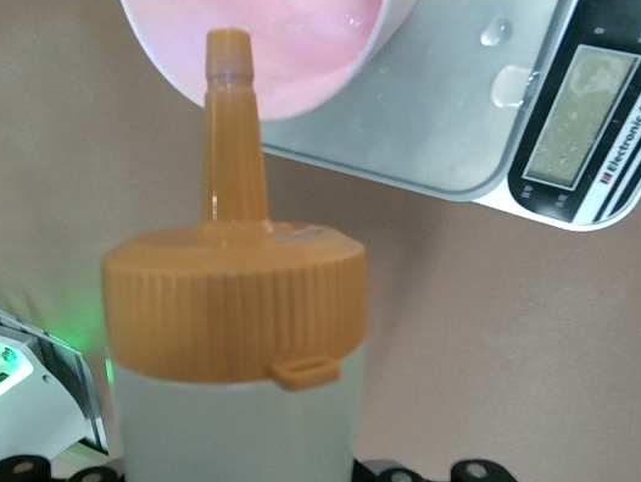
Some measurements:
Of the bottle at column 235, row 392 and the scale at column 477, row 125, the shallower in depth is the bottle.
Of point column 7, row 219 and the pink cup at column 295, row 26, the shallower in depth is the pink cup at column 295, row 26.
Of point column 352, row 323 and point column 182, row 5, the shallower in depth is point column 182, row 5.
Of point column 60, row 179 and point column 461, row 211, the shallower in depth is point column 461, row 211.
Of point column 592, row 365 and point column 174, row 171, the shallower in depth is point column 592, row 365.
As the crow flies, the bottle at column 235, row 392 to point column 182, row 5 is 0.11m.
A string stretched from point column 7, row 219 to the scale at column 477, row 125 would measure 0.41m.
